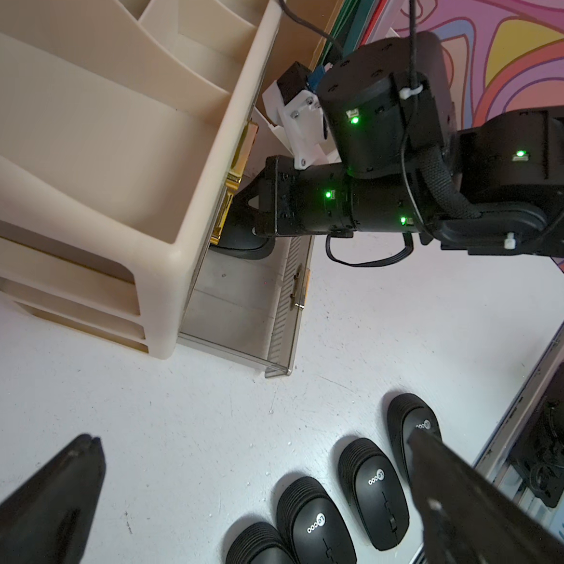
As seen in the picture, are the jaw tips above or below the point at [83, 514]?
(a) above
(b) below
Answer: a
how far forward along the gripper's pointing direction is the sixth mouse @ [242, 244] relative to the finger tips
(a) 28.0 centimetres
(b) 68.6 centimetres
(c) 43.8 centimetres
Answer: a
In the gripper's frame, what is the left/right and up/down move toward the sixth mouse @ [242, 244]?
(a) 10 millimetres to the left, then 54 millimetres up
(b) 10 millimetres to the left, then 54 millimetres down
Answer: b
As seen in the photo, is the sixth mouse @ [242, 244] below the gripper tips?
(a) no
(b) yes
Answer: a
